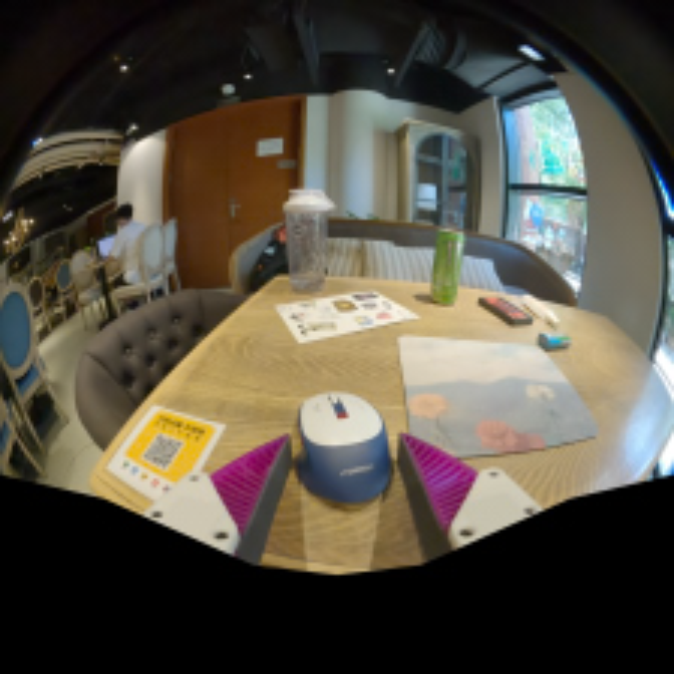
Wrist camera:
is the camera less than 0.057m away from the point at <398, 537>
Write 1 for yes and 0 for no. 0
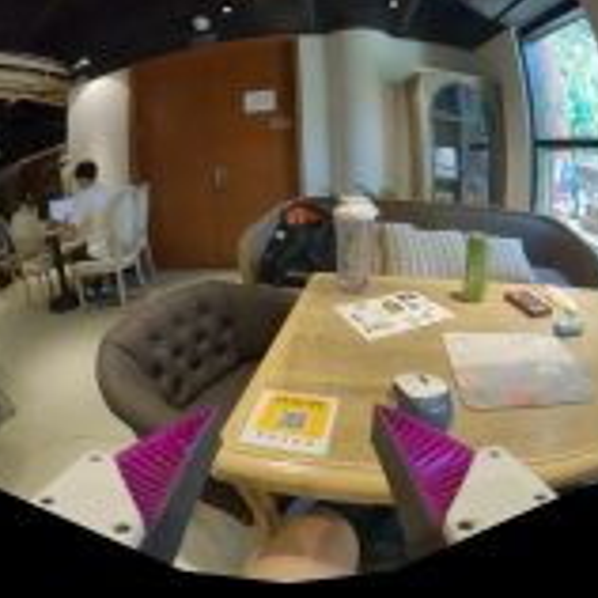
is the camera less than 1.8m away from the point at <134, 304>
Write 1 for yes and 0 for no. 0
